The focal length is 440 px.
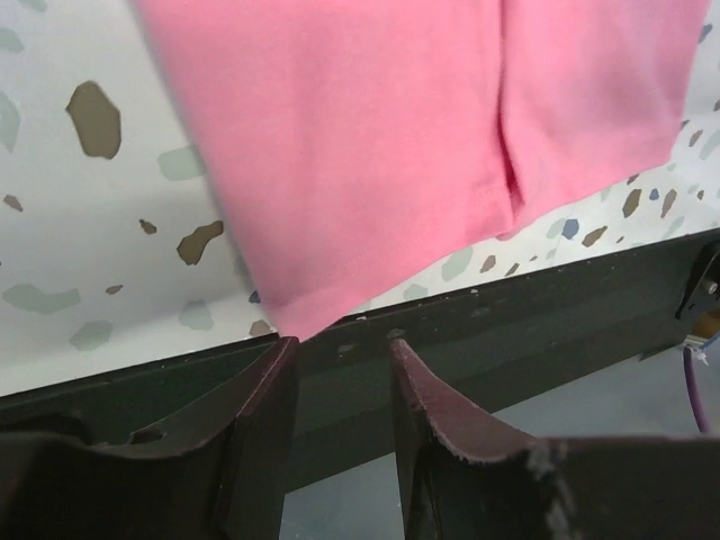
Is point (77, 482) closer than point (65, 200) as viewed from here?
Yes

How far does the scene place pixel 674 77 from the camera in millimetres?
216

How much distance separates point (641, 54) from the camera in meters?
0.20

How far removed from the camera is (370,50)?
137mm

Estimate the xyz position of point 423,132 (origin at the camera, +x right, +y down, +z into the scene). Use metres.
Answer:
(0.021, -0.052, 0.161)

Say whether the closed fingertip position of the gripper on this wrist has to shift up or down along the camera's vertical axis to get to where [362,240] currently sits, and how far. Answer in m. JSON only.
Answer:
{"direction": "up", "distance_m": 0.038}

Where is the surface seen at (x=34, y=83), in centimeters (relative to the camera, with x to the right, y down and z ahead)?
(-8.4, -4.8, 10.9)

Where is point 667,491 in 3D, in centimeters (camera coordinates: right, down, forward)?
(2.1, 1.5, 3.1)

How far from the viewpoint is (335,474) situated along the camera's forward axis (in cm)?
25.2

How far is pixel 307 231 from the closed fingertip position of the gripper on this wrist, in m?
0.04

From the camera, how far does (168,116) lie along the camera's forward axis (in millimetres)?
126

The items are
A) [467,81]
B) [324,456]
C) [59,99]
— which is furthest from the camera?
[324,456]

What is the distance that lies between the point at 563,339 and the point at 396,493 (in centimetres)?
15.5

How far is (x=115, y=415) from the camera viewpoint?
16.9cm

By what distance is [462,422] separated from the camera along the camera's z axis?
0.256ft

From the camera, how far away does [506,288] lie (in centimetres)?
24.4

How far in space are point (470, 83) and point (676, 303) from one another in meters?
0.31

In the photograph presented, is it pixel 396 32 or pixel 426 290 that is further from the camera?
pixel 426 290

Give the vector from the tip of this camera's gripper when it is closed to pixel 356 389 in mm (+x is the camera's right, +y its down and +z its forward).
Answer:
(2, 35, 77)

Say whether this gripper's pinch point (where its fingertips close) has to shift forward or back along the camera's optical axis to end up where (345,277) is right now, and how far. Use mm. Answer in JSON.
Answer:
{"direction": "forward", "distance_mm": 29}

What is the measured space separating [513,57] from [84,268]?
16.5 cm

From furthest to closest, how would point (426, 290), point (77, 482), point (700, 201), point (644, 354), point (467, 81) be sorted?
point (644, 354)
point (700, 201)
point (426, 290)
point (467, 81)
point (77, 482)

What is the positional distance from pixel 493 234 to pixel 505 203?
15mm

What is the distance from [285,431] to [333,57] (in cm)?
11.1

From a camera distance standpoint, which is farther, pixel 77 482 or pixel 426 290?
pixel 426 290

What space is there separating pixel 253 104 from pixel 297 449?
0.556 feet

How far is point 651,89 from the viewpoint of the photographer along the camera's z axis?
8.32 inches
